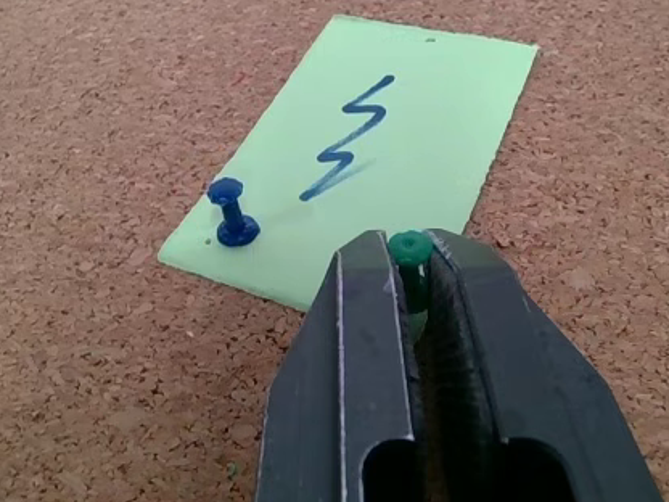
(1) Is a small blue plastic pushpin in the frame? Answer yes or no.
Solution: Yes
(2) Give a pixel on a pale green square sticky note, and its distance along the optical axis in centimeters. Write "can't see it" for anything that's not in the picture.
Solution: 364,160, 13 centimetres
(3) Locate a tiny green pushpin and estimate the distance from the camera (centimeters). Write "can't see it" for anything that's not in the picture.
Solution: 410,251, 10 centimetres
